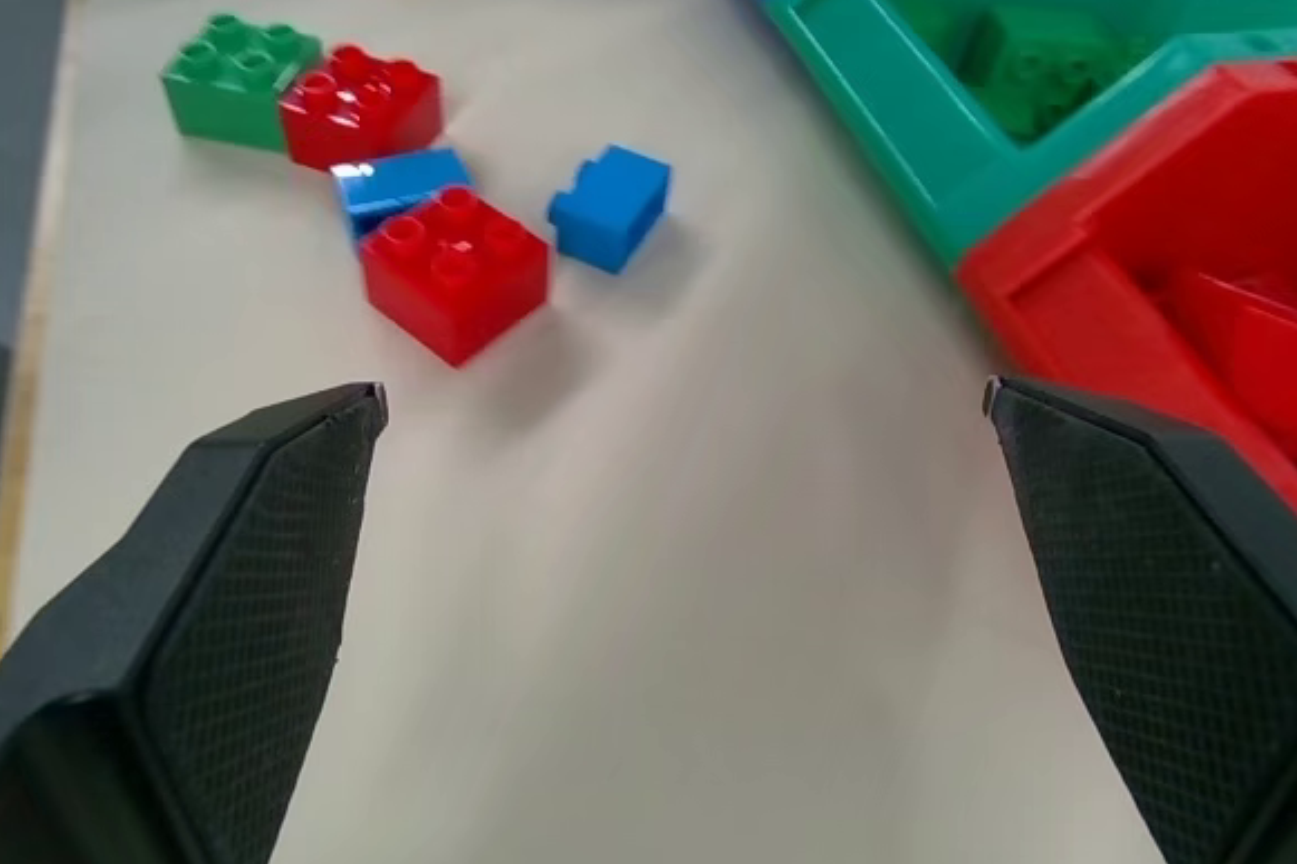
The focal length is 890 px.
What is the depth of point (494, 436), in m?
0.194
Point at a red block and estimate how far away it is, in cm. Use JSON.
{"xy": [456, 271], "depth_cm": 19.4}
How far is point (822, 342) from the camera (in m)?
0.221
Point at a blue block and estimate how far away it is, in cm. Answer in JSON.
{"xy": [615, 204], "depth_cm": 22.6}
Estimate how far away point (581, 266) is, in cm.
23.2
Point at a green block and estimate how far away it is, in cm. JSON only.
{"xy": [228, 77], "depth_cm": 23.5}
